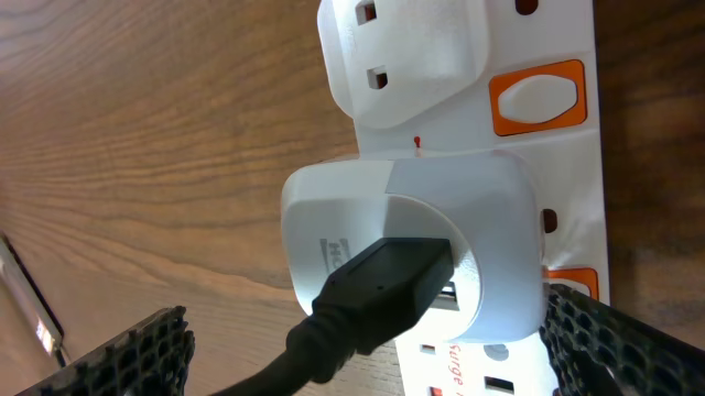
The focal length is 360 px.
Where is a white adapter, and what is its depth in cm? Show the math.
Location: (464, 75)
Endpoints: (283, 198), (602, 198)
Size in pixels = 602 - 283 = 319 px
Real size ≈ 8.1 cm
Distance = focal length × real size / size in pixels = 360 × 8.1 / 319 = 9.1 cm
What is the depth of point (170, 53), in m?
0.19
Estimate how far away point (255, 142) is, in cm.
17.4
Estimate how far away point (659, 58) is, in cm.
9.0
